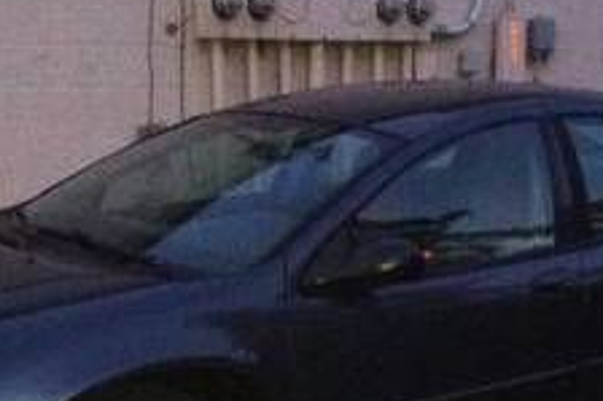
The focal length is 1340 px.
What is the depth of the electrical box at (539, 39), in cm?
857.8
